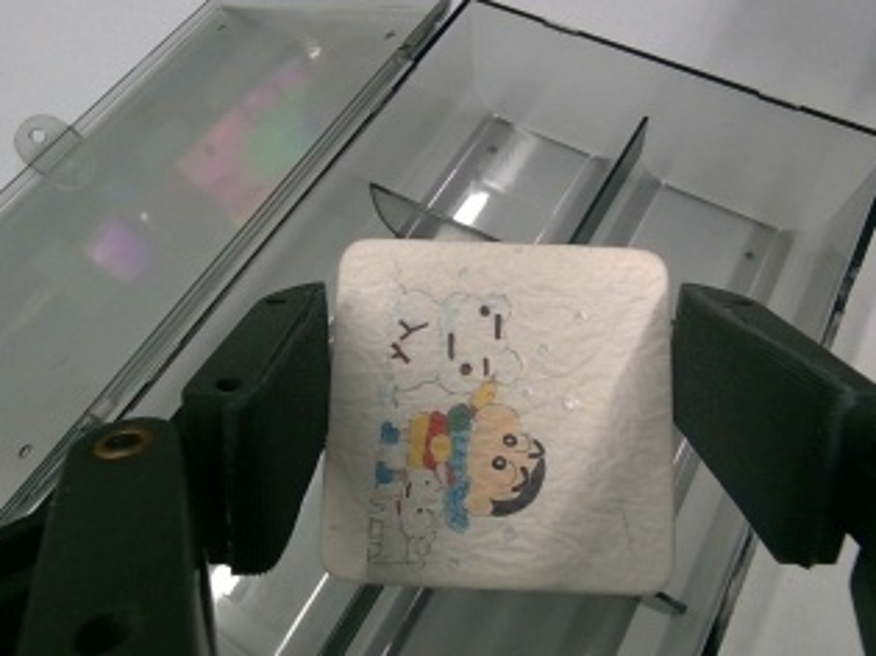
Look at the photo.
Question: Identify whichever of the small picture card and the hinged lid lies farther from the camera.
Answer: hinged lid

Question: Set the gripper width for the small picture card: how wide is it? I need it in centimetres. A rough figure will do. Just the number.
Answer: 5

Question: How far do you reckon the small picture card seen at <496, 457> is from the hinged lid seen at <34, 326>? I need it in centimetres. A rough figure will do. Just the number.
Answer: 17

